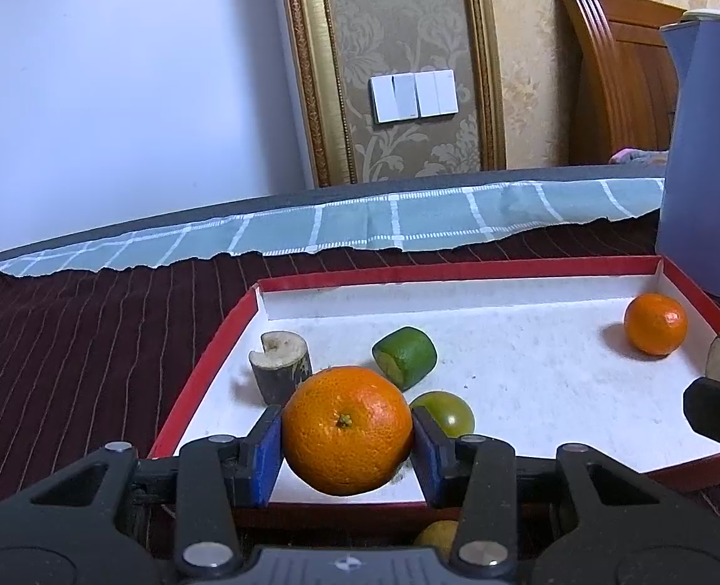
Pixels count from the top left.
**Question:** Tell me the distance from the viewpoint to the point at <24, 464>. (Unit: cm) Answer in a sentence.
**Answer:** The camera is separated from the point at <24, 464> by 24 cm.

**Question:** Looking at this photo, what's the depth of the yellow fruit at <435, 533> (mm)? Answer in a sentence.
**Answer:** The estimated depth of the yellow fruit at <435, 533> from the camera is 162 mm.

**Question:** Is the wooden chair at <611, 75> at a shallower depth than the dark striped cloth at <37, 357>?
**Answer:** no

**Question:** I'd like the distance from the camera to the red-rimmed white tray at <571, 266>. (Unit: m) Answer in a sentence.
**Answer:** Looking through the camera, the red-rimmed white tray at <571, 266> is about 0.32 m away.

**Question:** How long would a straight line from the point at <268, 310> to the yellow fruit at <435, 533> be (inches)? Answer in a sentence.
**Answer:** The 3D distance between the point at <268, 310> and the yellow fruit at <435, 533> comes to 9 in.

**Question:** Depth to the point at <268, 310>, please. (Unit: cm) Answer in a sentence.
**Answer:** Measured from the camera, the point at <268, 310> is 34 cm away.

